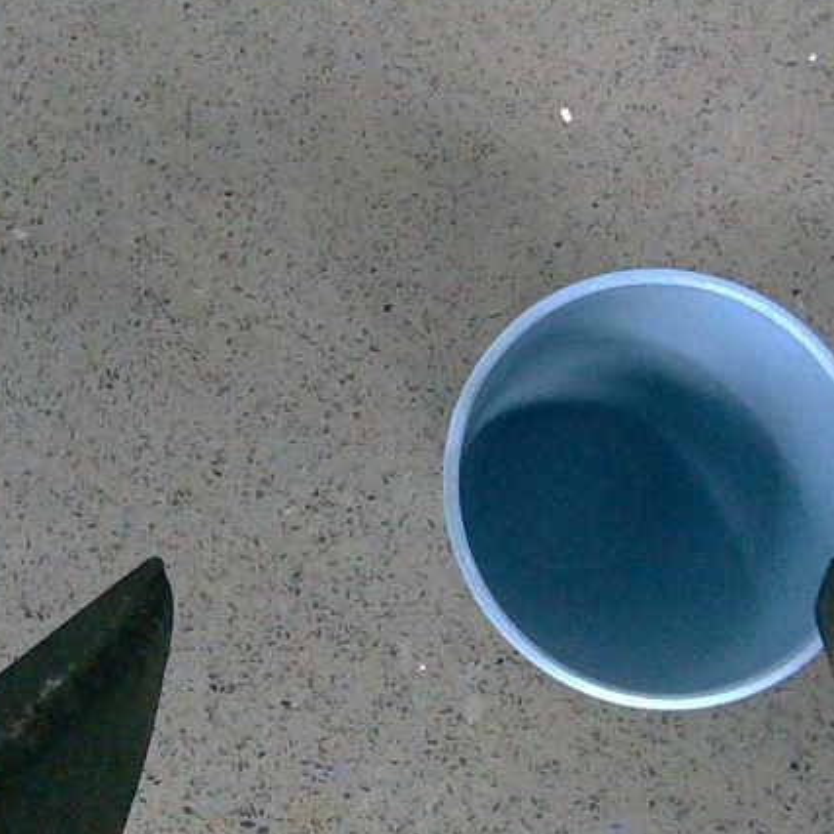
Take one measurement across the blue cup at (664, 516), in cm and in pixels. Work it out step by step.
Actual size: about 7.8 cm
Endpoints: (664, 270), (664, 708)
Size in the image = 708 - 270 = 438 px
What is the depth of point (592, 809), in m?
0.223
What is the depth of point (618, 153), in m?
0.258
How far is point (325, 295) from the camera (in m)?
0.249
